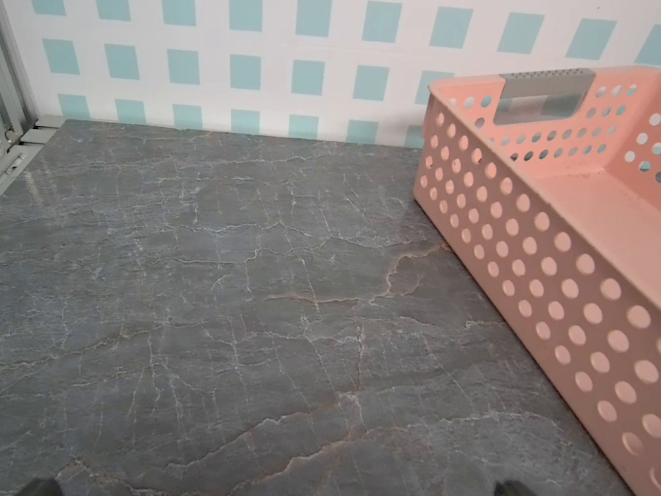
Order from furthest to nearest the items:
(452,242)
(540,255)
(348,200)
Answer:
1. (348,200)
2. (452,242)
3. (540,255)

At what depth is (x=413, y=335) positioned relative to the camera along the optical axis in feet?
0.867

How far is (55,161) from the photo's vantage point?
0.341m

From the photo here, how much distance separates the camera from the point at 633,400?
0.208m

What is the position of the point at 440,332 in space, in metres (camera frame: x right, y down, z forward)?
(0.063, 0.048, 0.269)

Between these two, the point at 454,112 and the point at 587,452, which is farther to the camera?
the point at 454,112

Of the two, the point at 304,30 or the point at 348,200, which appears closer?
the point at 348,200

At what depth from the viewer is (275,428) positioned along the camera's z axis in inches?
8.28

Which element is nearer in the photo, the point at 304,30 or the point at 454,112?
the point at 454,112

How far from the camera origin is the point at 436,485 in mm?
204

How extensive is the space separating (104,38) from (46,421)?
0.337 metres

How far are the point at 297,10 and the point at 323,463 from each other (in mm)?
342

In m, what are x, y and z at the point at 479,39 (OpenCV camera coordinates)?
(0.127, -0.171, 0.407)

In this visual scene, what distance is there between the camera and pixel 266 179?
1.181 feet

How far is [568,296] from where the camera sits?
230 mm

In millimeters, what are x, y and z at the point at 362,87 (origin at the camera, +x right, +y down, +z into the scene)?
(27, -144, 429)

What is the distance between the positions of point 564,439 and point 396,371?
85mm

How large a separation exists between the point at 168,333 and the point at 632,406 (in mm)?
227

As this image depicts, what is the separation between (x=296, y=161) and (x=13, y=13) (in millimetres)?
293

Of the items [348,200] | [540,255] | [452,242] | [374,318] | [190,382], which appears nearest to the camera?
[190,382]

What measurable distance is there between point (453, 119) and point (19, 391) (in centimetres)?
29.1

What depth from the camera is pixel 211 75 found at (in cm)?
41.4

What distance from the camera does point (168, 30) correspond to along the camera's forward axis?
1.270 ft
